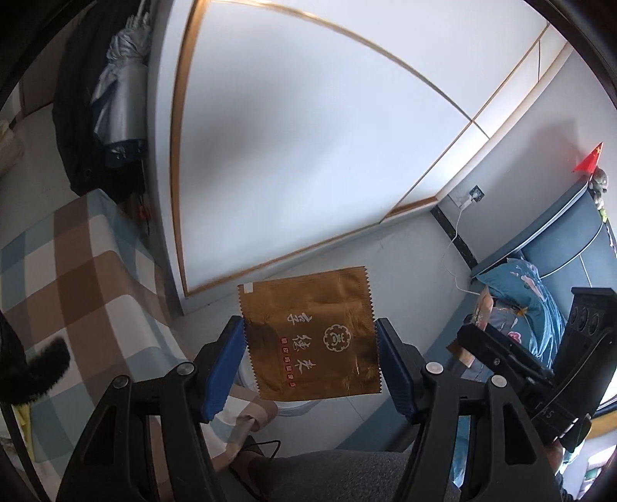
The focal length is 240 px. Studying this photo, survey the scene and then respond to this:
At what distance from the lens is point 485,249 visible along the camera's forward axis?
120.4 cm

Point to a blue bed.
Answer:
(540,294)

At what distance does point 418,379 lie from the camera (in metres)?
0.066

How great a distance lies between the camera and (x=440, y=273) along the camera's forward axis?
111.9cm

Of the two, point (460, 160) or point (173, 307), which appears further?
point (460, 160)

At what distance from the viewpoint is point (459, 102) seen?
0.375 meters

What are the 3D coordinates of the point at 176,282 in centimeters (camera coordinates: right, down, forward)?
(-26.1, 3.8, 42.1)

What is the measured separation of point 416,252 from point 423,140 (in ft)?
2.410

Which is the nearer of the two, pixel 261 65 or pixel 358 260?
pixel 261 65

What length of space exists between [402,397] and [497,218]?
1538 mm

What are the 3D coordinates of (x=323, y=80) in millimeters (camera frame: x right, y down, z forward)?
(18, -210, 215)

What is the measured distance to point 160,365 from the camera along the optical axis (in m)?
0.184

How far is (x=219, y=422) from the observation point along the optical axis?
0.224 metres

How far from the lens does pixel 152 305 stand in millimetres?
296

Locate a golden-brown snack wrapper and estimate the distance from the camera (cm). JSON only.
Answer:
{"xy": [312, 336], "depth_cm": 10.3}

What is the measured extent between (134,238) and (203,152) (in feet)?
0.685

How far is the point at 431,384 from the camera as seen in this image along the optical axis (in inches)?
2.51

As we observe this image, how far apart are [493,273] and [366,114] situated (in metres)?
0.880

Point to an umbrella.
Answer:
[116, 100]
